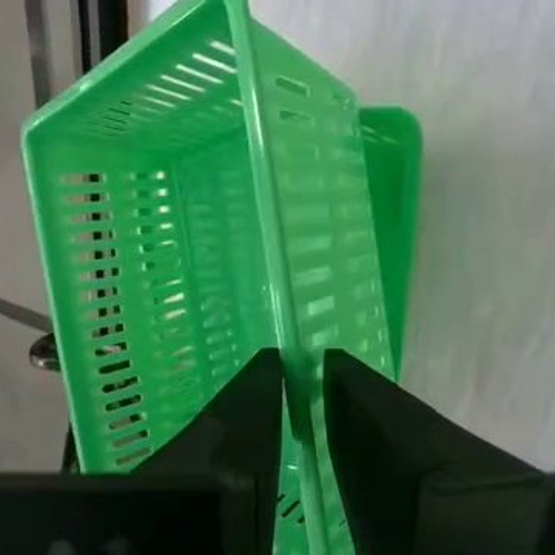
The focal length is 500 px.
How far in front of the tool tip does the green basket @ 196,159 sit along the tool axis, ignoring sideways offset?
Estimated 110 mm.

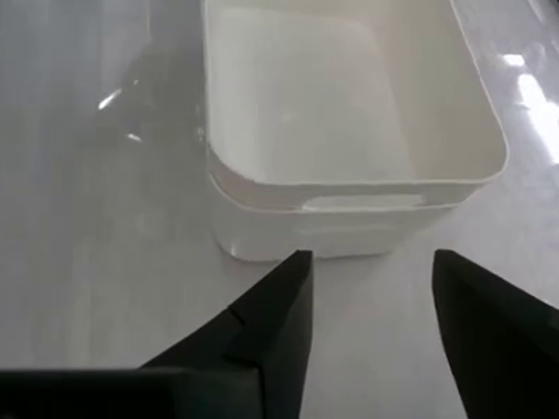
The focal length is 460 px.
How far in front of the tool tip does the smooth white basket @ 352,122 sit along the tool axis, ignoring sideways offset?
Estimated 238 mm.

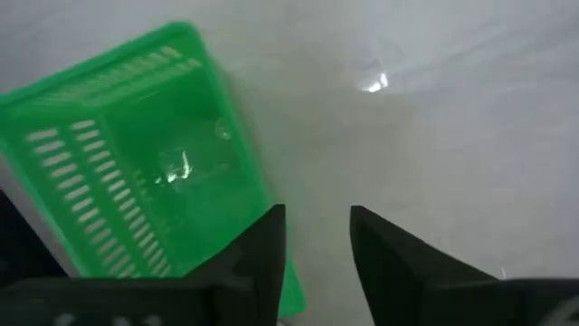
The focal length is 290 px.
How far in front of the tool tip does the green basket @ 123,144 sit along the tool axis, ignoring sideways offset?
Estimated 99 mm.

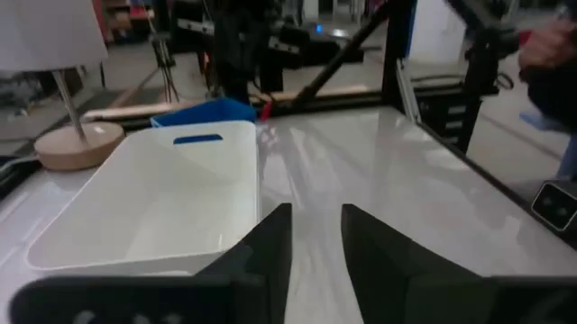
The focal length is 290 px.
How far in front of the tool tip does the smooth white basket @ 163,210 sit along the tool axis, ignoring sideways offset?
Estimated 241 mm.

